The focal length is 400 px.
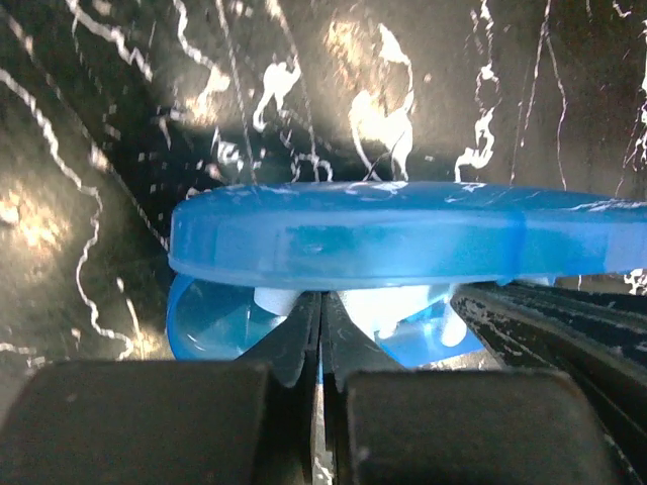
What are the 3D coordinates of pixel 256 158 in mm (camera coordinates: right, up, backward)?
(-22, 28, -126)

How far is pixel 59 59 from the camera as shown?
0.096 m

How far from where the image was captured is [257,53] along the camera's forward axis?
115mm

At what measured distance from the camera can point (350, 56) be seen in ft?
0.416

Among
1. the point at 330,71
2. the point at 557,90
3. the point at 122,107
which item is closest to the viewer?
the point at 122,107

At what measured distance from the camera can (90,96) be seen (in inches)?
4.00

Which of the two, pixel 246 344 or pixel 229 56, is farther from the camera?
pixel 246 344

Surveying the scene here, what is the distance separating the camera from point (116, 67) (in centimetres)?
10.2

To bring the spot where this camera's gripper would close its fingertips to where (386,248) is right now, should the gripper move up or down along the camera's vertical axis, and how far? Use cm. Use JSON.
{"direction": "up", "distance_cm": 1.9}

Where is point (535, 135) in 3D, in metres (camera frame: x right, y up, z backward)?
(0.094, 0.049, -0.175)

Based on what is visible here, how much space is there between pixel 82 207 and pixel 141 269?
0.025 meters

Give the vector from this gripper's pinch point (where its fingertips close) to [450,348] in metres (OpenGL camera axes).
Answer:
(0.060, -0.028, -0.032)

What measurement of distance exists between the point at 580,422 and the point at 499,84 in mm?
156

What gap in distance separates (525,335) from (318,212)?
2.86 inches

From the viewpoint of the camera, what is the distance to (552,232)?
104 millimetres

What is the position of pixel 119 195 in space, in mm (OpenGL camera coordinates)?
(-59, 15, -113)

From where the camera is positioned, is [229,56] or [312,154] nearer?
[229,56]

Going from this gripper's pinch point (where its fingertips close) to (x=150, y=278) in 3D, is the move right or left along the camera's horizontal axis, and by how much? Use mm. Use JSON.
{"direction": "left", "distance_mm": 54}

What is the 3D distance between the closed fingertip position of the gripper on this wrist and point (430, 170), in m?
0.067

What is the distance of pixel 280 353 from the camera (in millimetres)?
85

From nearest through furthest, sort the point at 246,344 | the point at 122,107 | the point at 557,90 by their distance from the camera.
the point at 122,107 < the point at 246,344 < the point at 557,90

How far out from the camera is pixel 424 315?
0.181 m

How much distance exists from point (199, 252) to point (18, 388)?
7.8 centimetres

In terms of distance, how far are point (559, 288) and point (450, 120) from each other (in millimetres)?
74

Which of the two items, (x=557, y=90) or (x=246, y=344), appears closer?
(x=246, y=344)

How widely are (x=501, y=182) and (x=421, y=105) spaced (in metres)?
0.059

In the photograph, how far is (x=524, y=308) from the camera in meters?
0.113
